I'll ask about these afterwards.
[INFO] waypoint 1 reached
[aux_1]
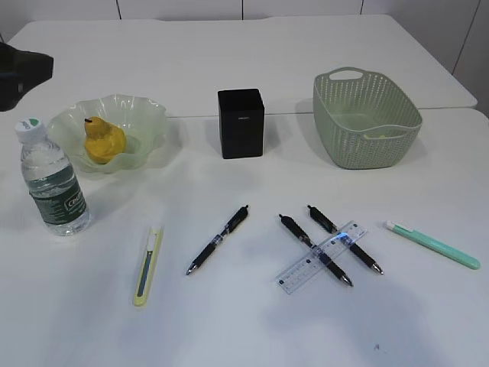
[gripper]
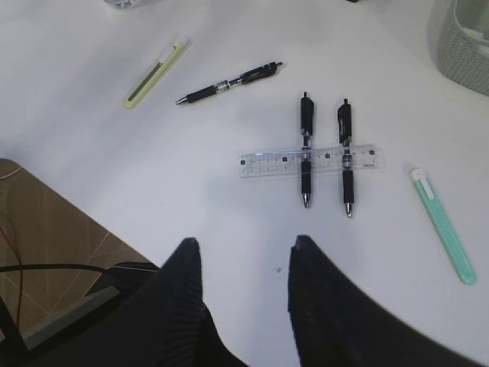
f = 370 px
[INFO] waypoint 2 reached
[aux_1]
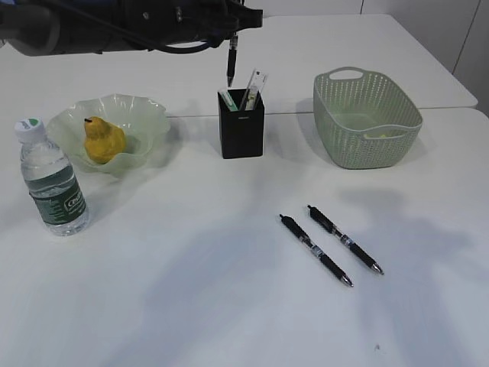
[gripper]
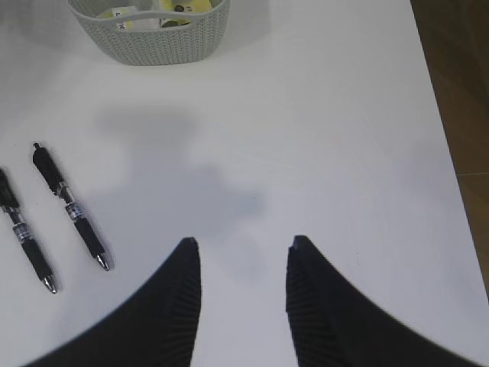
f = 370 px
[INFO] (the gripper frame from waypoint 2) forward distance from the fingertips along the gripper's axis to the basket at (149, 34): 26.6 centimeters
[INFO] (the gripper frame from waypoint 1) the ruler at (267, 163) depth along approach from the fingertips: 30.9 centimeters
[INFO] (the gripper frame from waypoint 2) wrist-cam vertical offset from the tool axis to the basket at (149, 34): up: 4.2 centimeters
